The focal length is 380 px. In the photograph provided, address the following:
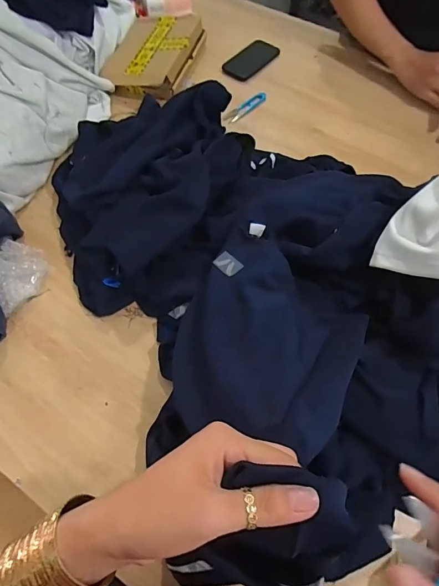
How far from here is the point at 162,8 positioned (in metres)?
1.00

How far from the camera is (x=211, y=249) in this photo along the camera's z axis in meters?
0.62

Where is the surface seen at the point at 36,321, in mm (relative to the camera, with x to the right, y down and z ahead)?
(-300, 46, 629)

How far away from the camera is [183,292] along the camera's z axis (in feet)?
2.05

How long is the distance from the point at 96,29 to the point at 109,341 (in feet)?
2.28

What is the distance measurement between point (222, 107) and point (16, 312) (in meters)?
0.54

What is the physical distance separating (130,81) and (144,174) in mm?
362

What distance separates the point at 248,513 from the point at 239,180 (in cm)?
55.3

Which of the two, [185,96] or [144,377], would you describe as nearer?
[144,377]

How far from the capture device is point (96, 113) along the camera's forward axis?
84.4cm

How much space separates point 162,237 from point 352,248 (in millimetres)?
298

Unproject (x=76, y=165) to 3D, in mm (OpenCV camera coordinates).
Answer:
(-259, -231, 692)

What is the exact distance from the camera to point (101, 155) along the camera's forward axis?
0.65m

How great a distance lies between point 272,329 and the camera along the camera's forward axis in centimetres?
48.4

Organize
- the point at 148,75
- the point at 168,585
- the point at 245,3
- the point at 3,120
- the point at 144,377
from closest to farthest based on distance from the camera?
the point at 168,585 → the point at 144,377 → the point at 3,120 → the point at 148,75 → the point at 245,3

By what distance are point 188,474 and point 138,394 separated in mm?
387

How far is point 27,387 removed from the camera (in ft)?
1.89

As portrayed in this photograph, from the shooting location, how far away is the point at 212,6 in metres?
1.04

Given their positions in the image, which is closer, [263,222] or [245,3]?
[263,222]

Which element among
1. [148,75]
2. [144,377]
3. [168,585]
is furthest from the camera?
[148,75]

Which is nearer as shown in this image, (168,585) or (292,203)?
(168,585)

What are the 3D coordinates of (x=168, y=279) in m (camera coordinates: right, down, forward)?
(-0.083, -0.021, 0.629)

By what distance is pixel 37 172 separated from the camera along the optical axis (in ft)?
2.40
